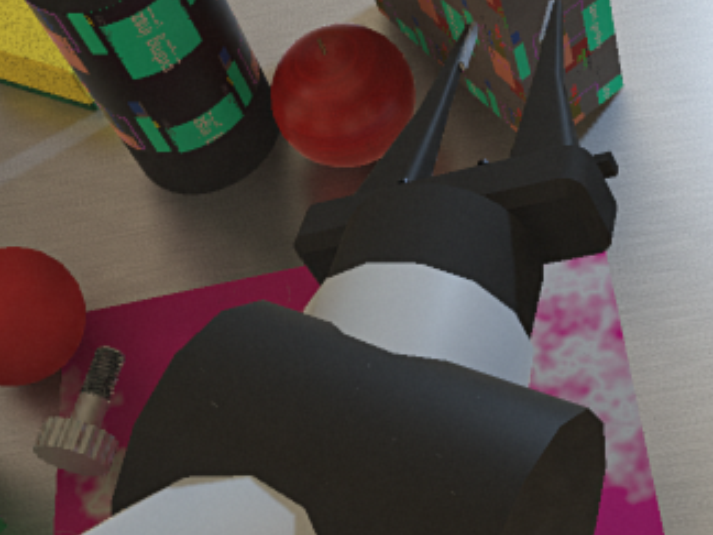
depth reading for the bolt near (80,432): 677 mm
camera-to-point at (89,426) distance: 680 mm
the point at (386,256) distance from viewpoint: 447 mm
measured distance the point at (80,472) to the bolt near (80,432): 35 mm
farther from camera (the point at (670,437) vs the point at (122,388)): the point at (122,388)
